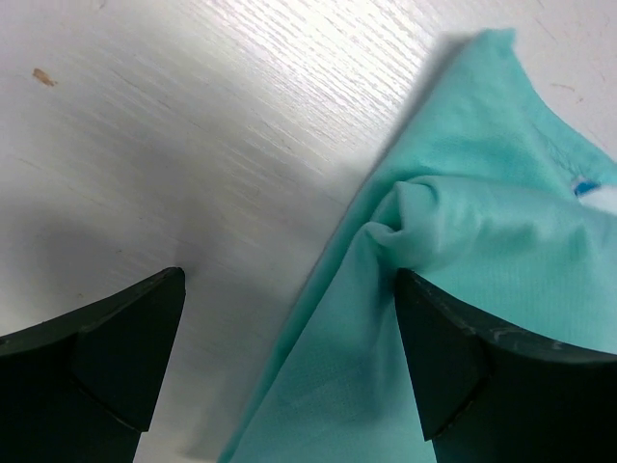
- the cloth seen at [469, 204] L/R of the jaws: Right.
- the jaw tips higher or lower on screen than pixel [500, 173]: Lower.
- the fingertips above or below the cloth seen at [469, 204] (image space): Below.
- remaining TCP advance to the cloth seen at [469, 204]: 0.6 in.
